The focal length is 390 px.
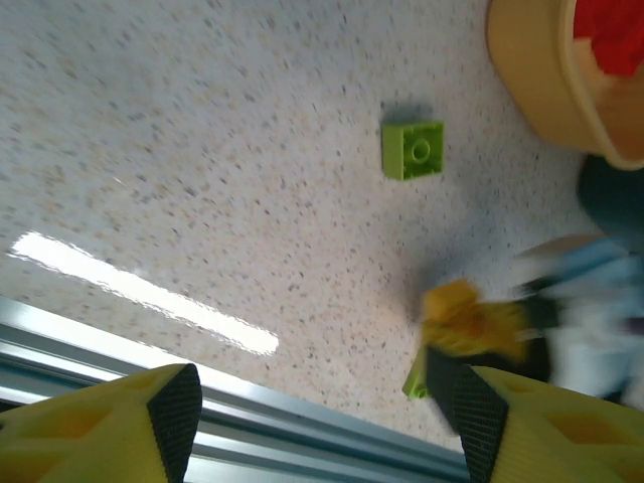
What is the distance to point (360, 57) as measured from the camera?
0.22 meters

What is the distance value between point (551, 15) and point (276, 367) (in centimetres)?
25.9

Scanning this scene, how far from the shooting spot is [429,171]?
0.780 feet

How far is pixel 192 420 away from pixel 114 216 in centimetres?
13.4

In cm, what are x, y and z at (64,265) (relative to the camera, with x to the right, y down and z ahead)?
(-12.4, 1.2, 18.7)

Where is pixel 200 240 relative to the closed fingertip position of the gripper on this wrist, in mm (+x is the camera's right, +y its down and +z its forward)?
(-67, -34, 119)

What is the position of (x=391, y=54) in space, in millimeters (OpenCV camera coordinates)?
(41, -108, 226)

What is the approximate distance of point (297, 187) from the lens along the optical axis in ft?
0.74

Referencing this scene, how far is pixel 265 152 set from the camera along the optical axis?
0.21 metres

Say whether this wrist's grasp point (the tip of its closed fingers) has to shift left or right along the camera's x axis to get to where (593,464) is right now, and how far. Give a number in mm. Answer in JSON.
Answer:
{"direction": "right", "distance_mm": 36}

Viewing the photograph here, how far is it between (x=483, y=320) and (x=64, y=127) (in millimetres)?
251

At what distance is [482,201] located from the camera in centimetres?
29.9

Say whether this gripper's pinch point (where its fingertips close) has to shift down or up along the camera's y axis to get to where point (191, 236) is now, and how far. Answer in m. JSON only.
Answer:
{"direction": "up", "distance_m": 0.036}

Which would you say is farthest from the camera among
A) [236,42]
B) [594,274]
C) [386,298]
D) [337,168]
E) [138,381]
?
[386,298]

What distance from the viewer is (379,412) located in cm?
32.7

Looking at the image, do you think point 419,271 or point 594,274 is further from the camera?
point 419,271

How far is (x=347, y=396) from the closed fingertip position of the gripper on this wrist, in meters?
0.23

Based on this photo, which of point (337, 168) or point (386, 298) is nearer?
point (337, 168)

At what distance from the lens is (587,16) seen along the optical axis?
0.840 ft

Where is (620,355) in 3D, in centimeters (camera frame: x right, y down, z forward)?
(14.7, 5.6, 19.1)

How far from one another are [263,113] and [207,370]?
0.517 ft

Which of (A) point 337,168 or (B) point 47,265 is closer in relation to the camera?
(B) point 47,265

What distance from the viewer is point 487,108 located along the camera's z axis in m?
0.27

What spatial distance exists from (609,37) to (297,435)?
37.4 cm

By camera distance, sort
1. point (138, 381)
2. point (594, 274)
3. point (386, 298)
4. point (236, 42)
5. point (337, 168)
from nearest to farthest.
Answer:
point (138, 381) < point (594, 274) < point (236, 42) < point (337, 168) < point (386, 298)

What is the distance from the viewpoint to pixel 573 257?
16.2cm
